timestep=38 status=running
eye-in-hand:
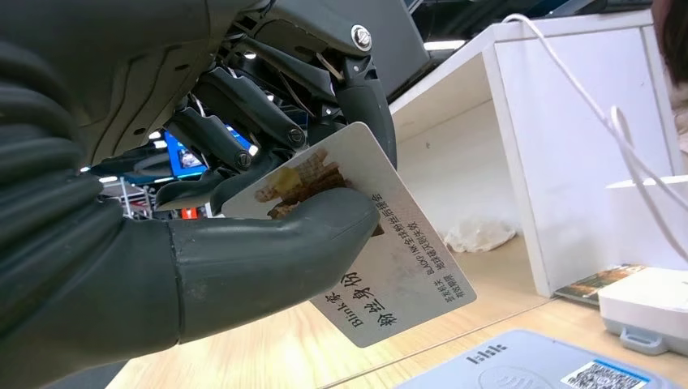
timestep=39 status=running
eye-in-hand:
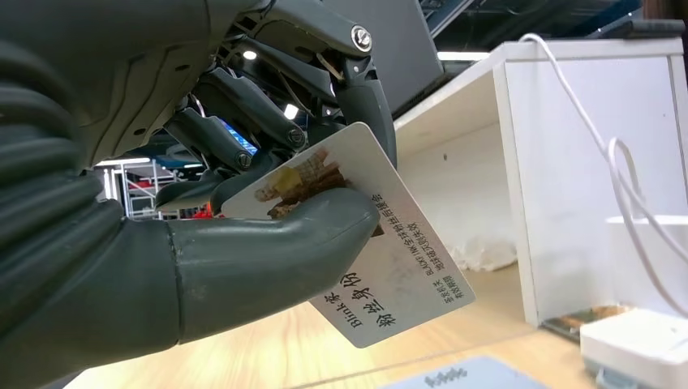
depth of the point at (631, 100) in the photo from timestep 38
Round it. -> ~34 cm.
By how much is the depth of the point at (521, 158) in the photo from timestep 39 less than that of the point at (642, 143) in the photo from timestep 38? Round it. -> 5 cm.
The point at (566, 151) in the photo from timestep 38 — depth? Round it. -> ~31 cm.
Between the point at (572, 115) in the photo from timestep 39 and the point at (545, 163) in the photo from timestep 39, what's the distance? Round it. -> ~5 cm.
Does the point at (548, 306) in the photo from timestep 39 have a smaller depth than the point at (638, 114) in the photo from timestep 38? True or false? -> True.
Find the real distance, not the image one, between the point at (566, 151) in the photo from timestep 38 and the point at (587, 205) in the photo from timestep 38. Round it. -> ~5 cm.
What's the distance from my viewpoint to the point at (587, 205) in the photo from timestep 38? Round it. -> ~32 cm.
